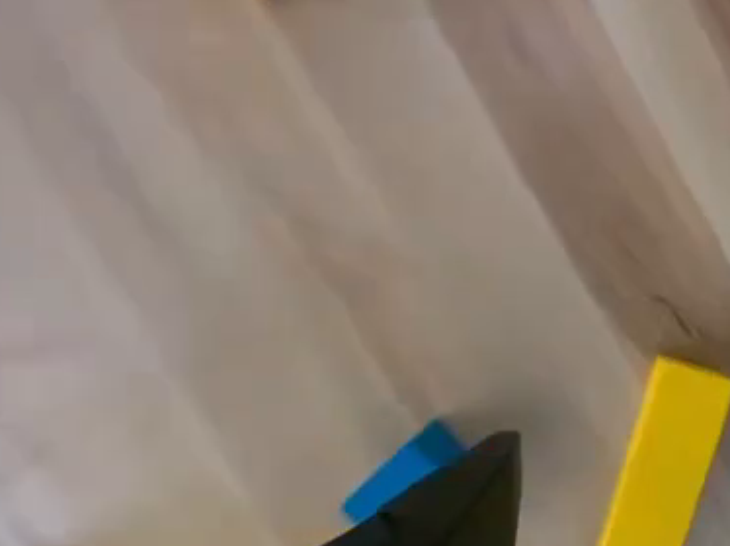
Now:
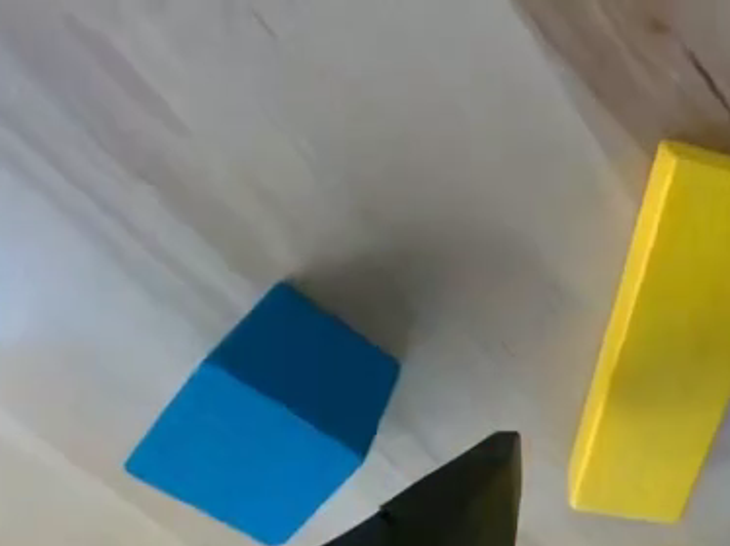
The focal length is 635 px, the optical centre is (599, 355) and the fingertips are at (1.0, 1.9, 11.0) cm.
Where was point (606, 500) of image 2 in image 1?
out of view
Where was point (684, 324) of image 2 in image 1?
[667, 460]
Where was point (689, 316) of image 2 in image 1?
[670, 455]
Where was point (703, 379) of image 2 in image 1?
[679, 493]
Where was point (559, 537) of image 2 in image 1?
out of view
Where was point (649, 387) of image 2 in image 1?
[648, 496]
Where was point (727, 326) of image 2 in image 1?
[691, 462]
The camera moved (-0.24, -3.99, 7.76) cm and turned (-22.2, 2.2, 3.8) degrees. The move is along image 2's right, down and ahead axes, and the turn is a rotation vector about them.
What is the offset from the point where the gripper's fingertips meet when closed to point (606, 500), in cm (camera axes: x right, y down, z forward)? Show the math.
Match in image 1: out of view, so can't triangulate
Depth: about 12.7 cm
Right of the camera = (x - centre x) * depth / focal length = (606 - 599) * 12.7 / 635 = 0.1 cm
Down from the camera = (y - centre y) * depth / focal length = (500 - 355) * 12.7 / 635 = 2.9 cm
From the fingertips = (right, down, depth) - fingertips = (0.1, 2.9, 12.7) - (1.0, 1.9, 11.0) = (-0.9, 1.0, 1.7) cm
Would the fingertips close on that exact spot? maybe
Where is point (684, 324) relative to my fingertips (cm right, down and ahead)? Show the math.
Match in image 1: (667, 460)
Lens distortion: small
Corrected for the turn = (667, 460) rotated by (22.2, -2.2, -3.8) degrees = (641, 207)
Disparity in y = 207 - 324 = -117 px
Pixels from centre = 207 - 355 = -148 px
Depth = (focal length * move down - pixels from centre * move ahead) / disparity = (635 * (-3.99) - (-148) * 7.76) / (-117) = (-2533.65 - (-1148.48)) / (-117) = -1385.17 / (-117) = 11.8 cm
Right of the camera = (x - centre x) * depth / focal length = (684 - 599) * 11.8 / 635 = 1.6 cm
Down from the camera = (y - centre y) * depth / focal length = (324 - 355) * 11.8 / 635 = -0.6 cm
From the fingertips = (right, down, depth) - fingertips = (1.6, -0.6, 11.8) - (1.0, 1.9, 11.0) = (0.6, -2.5, 0.8) cm
Would the fingertips close on that exact spot? no
